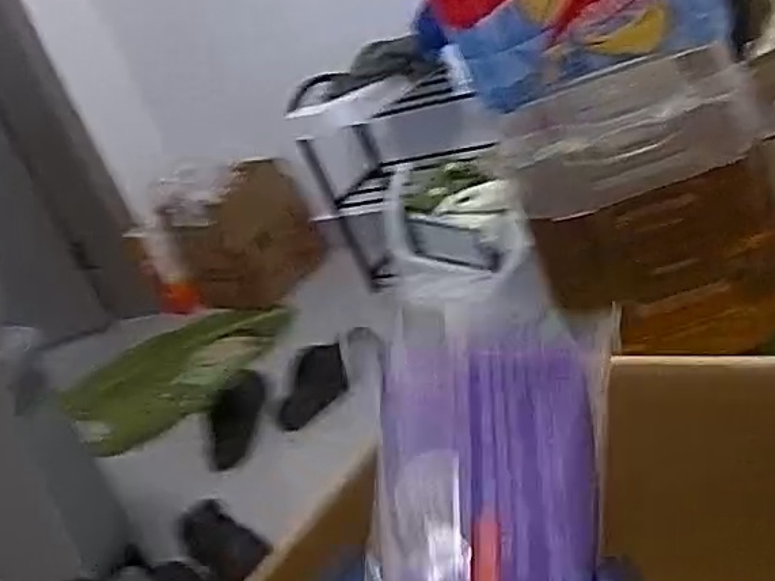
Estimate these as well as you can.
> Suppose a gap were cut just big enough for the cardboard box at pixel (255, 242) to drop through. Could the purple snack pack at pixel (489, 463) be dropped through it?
yes
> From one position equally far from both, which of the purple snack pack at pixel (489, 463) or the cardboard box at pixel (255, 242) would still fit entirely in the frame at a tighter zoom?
the purple snack pack
